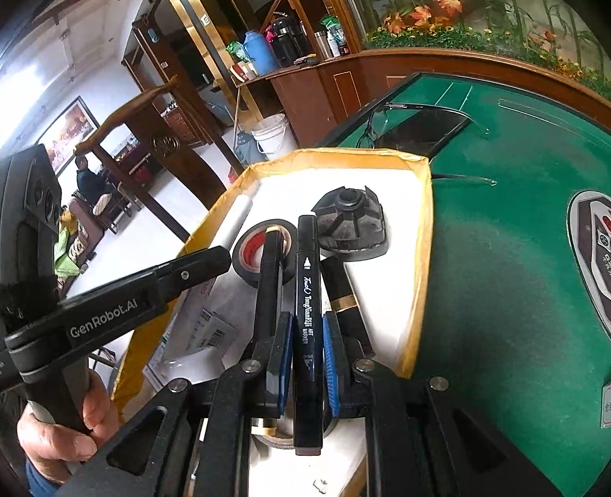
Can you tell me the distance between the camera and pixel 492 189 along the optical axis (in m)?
0.174

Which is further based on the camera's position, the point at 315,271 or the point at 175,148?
the point at 175,148

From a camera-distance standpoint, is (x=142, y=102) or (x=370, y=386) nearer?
(x=370, y=386)

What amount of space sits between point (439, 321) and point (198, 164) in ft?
2.518

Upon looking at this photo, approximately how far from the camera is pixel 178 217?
2.078 meters

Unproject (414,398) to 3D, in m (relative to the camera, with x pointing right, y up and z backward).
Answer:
(0.034, -0.047, -0.060)

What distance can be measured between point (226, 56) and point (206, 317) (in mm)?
2075

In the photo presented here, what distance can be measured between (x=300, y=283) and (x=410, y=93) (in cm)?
44.4

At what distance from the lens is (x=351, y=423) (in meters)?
0.110

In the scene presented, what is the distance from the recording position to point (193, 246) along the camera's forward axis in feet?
0.669

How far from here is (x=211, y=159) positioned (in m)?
2.699

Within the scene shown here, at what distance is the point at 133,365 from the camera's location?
0.148 meters

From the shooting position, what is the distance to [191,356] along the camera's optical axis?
0.111 m

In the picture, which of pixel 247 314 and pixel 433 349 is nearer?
pixel 433 349

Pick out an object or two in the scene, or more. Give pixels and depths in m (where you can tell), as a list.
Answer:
- black art marker [307,305]: 0.121 m
- gold band [343,303]

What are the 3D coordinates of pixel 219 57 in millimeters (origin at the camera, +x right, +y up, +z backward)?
(-712, 1581, -1431)

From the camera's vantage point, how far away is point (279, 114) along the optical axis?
172.9cm

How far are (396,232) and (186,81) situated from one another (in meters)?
3.718
